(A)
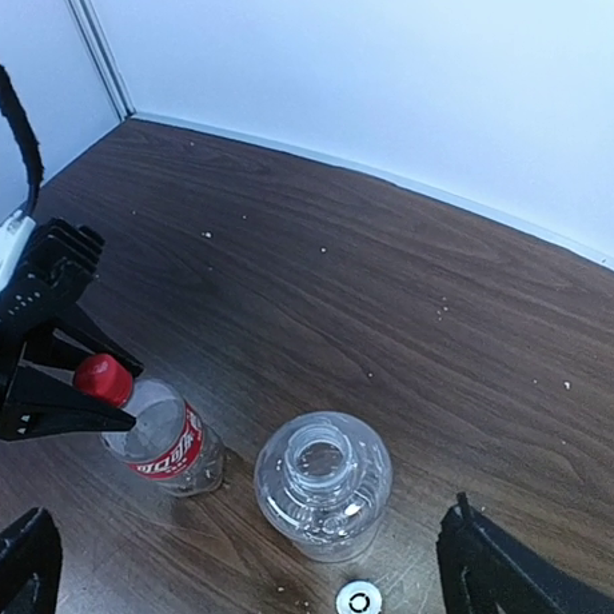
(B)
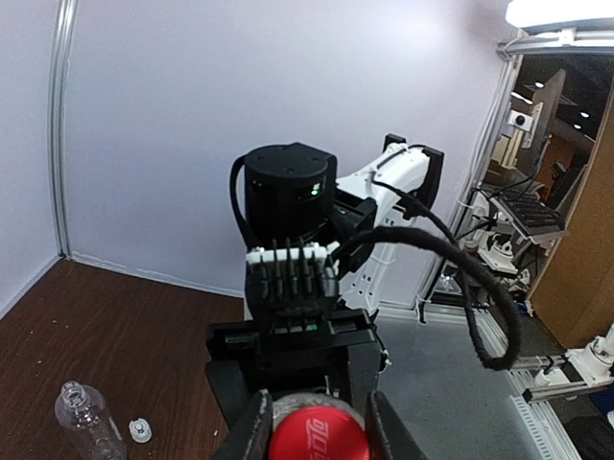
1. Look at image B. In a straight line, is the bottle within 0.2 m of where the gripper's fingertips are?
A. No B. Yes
A
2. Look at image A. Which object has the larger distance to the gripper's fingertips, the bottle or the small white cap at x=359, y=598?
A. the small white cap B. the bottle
A
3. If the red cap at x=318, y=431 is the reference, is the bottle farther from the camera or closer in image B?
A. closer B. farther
B
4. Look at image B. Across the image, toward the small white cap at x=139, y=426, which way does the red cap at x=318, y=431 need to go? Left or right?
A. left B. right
A
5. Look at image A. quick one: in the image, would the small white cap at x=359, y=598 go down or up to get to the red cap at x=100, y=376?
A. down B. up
B
